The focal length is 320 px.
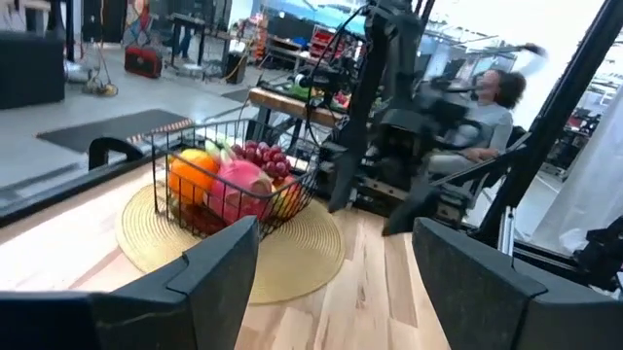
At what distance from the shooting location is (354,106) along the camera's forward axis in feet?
1.98

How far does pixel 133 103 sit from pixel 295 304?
12.463ft

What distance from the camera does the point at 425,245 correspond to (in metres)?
0.10

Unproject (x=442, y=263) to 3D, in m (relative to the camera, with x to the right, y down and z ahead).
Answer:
(0.036, 0.024, 0.087)

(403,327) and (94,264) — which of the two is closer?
(94,264)

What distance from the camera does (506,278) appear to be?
0.212ft

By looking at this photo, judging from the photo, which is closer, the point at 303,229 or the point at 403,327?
the point at 403,327

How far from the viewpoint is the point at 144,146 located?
631 millimetres

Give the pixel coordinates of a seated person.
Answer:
(491, 107)

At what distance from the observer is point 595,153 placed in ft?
7.75

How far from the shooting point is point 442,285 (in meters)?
0.09

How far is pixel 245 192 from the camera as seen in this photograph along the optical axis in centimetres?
38.0

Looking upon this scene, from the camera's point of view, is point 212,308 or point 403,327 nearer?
point 212,308

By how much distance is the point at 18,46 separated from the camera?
250.1 cm

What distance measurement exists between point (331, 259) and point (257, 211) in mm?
162

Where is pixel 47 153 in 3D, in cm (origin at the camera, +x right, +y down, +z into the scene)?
(-182.9, -16.8, 214.3)

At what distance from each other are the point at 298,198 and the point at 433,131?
26.4 centimetres

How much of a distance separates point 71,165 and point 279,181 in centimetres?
218.8
